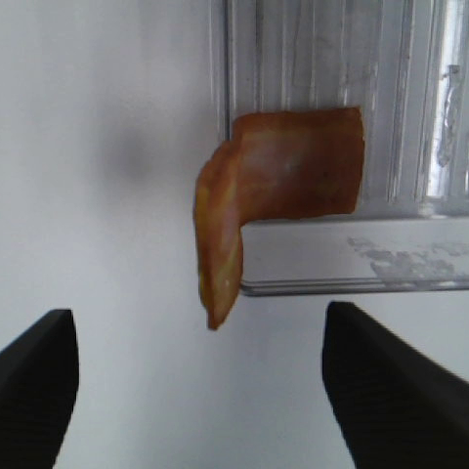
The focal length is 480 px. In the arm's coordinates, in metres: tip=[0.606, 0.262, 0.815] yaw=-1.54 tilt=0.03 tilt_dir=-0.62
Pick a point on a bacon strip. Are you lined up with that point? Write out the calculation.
Bacon strip: pixel (277, 180)
Spot straight below the gripper: (189, 222)
Error right in the picture ≈ 0.035 m
Error up in the picture ≈ 0.019 m
Picture right, in the arm's axes = (cos(yaw), sin(yaw)) = (cos(-1.54), sin(-1.54)) = (0.031, -1.000)
Picture up, in the arm's axes = (-sin(yaw), cos(yaw)) = (1.000, 0.031)
Move = error right * picture right + error up * picture up = 0.035 * (0.031, -1.000) + 0.019 * (1.000, 0.031) = (0.020, -0.034) m
Target = tip + move = (0.606, 0.262) + (0.020, -0.034) = (0.626, 0.228) m
Distance to move = sqrt(0.020^2 + (-0.034)^2) = 0.039 m
Lined up (within 0.02 m)? 0.039 >= 0.02, so no
